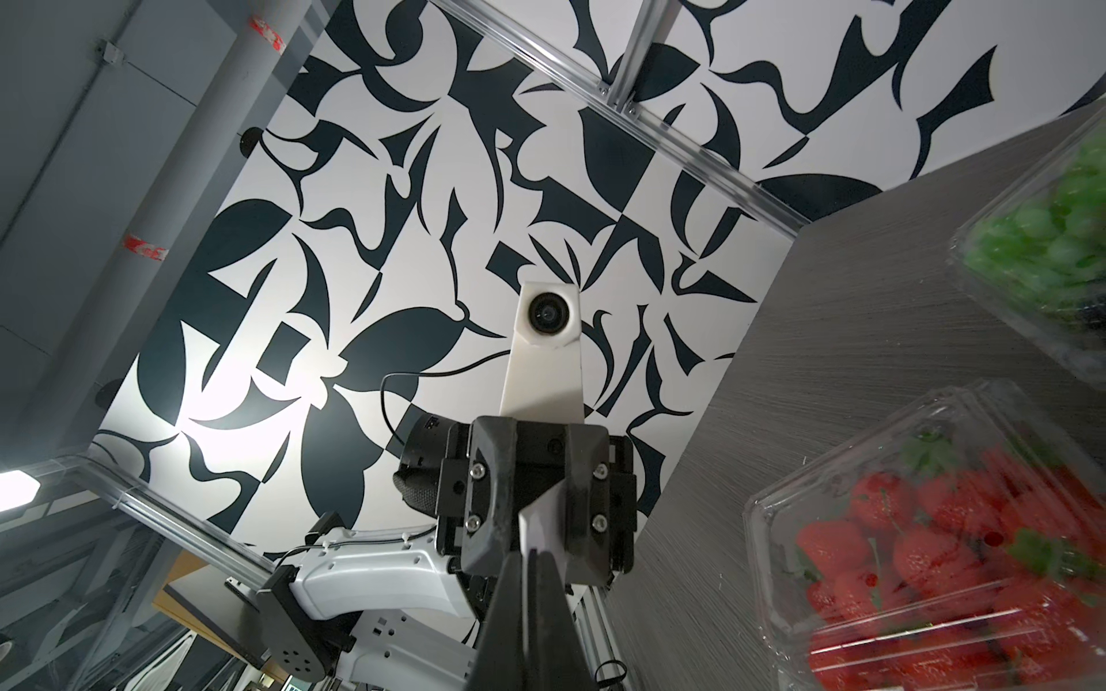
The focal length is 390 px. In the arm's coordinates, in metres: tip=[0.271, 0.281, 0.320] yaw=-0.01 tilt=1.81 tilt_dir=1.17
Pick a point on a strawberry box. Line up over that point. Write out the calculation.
Strawberry box: at (927, 545)
Where the gripper would land: below the image
Offset right in the image ~ 0.078 m
Offset up in the image ~ 0.145 m
Image right, in the arm's axes = (cos(yaw), sin(yaw)) = (cos(-0.01), sin(-0.01)) = (1.000, -0.010)
Image up, in the arm's axes = (-sin(yaw), cos(yaw)) = (0.010, 1.000)
Move = offset right * image right + offset up * image up = 0.078 * (1.000, -0.010) + 0.145 * (0.010, 1.000) = (0.079, 0.144) m
Goal = tip + move = (0.271, 0.281) + (0.079, 0.144) = (0.350, 0.425) m
Length of the move = sqrt(0.079**2 + 0.144**2) = 0.164 m
Lined up to begin with (within 0.02 m)? 0.164 >= 0.02, so no
